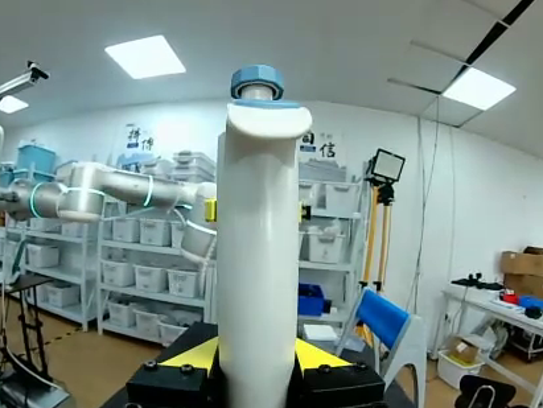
How far does pixel [386, 185] lie from the point of view of this shot (feet)?
7.1 ft
How far does pixel [460, 222] lie from the point of view of this shot (feet)?
8.7 ft
How far does pixel [144, 231] lie from the point of view of this shot (feet)?
7.6 ft
How far does pixel [406, 56] lie from the point of view of this shot (feet)?
6.1 ft
How far does pixel [202, 114] lie from the point of view of this shot (feet)?
9.7 ft
How far does pixel [213, 95] lie from the point of view of this shot (feet)?
9.6 ft
Is the gap between the camera and pixel [188, 78] smaller than 10 ft? Write 1 for yes and 0 for no.
1
Say how far the white pipette at pixel [259, 314] is from pixel [202, 114]. (Unit: feet)
10.3 ft
